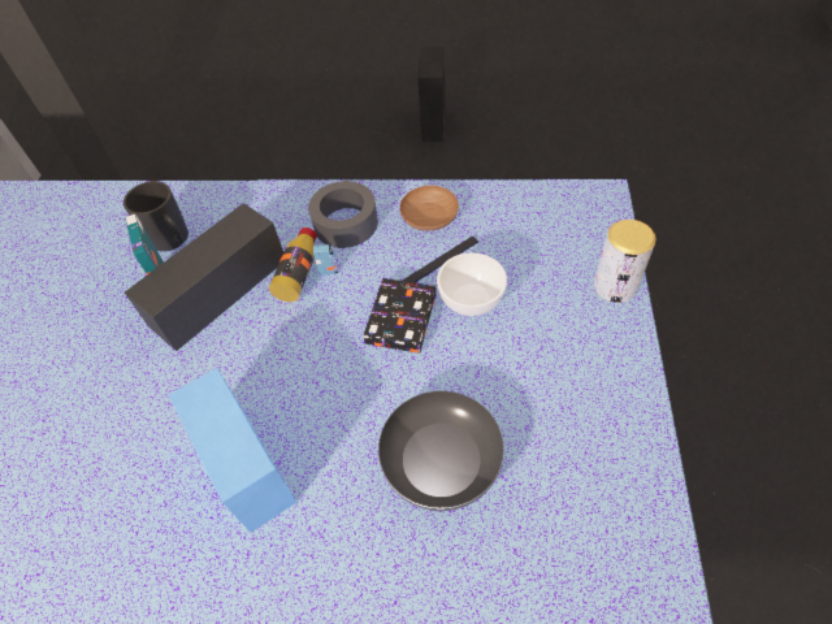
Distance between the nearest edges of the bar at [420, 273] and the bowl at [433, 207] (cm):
3.9
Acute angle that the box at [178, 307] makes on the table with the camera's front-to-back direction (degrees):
45
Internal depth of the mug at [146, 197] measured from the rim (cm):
9.1
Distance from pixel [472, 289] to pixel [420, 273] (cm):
9.1
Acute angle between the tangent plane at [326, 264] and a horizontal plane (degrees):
90
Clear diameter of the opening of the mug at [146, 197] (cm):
7.0
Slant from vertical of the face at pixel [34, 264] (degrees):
90
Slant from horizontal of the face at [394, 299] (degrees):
0
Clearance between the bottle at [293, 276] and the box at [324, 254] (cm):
0.8
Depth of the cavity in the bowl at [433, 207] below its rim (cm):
2.2
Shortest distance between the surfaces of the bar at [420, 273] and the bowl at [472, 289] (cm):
4.6
